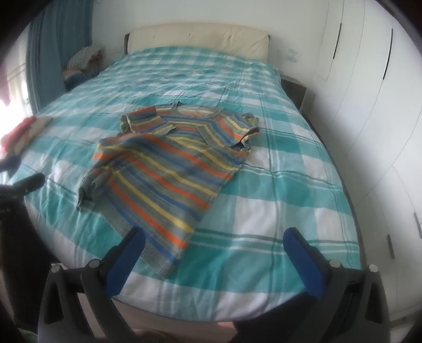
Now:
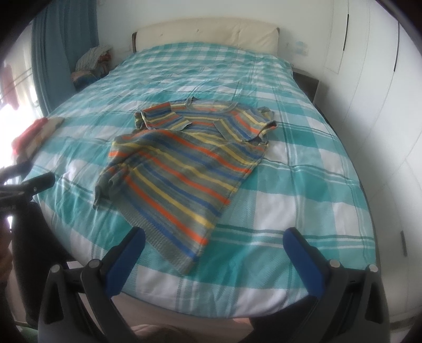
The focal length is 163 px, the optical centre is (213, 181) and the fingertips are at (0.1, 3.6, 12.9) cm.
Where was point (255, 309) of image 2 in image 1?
[236, 313]
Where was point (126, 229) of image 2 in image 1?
[108, 231]
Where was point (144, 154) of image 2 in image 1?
[127, 157]
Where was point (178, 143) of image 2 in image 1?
[161, 147]
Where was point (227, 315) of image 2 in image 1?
[209, 319]
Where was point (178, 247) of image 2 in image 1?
[159, 250]
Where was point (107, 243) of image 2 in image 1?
[90, 245]
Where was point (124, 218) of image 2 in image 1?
[106, 220]
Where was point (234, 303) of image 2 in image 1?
[215, 306]
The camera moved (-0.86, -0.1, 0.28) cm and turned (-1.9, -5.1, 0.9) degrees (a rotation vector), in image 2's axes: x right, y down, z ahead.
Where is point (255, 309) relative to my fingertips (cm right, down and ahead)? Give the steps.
Match in image 1: (236, 313)
Lens distortion: too large to triangulate
Depth by eye ≈ 18.6 cm
Right of the camera ≈ 6.4 cm
Down from the camera ≈ 19.6 cm
From the fingertips = (right, down, depth) - fingertips = (6.4, 19.6, 18.6) - (0.1, 3.6, 12.9) = (6.3, 16.0, 5.7) cm
Between the fingers? no
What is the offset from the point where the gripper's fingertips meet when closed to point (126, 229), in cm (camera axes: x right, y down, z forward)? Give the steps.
Match in image 1: (108, 231)
Lens distortion: too large to triangulate
Depth by eye ≈ 23.7 cm
Right of the camera ≈ -14.7 cm
Down from the camera ≈ 8.1 cm
From the fingertips = (right, down, depth) - fingertips = (-14.7, 8.1, 23.7) - (0.1, 3.6, 12.9) = (-14.8, 4.5, 10.8) cm
Between the fingers? no
